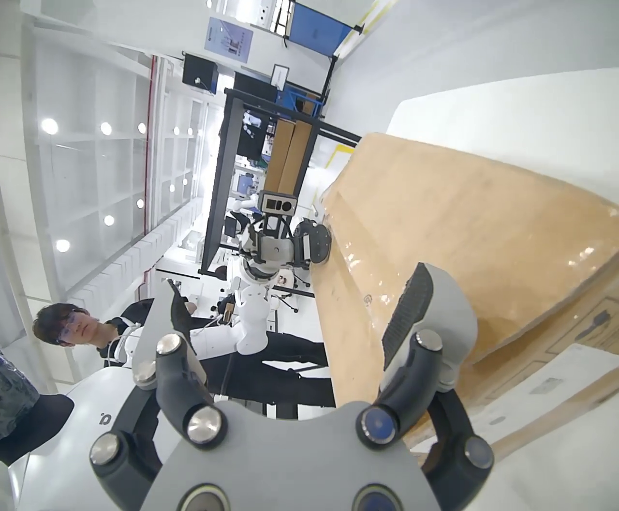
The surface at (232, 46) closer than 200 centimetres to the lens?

No

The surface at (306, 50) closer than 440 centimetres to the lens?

Yes

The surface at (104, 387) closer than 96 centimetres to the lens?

Yes

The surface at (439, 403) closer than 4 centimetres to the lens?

No

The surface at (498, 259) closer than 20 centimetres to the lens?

Yes

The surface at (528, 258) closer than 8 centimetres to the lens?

No

